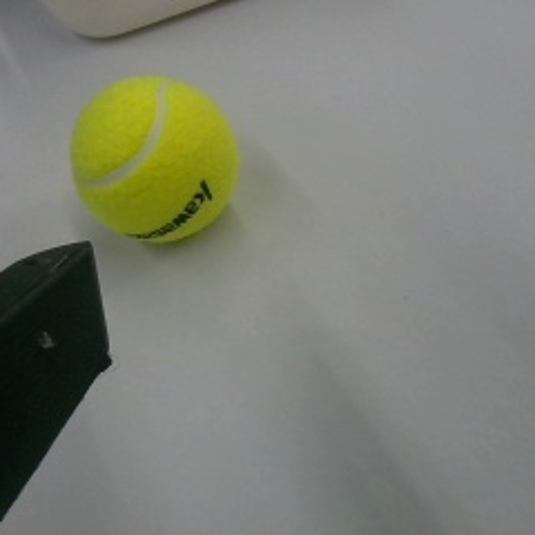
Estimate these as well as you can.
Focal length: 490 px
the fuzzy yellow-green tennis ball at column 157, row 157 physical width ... 6.1cm.
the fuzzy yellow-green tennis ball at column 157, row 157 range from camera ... 17.2cm.
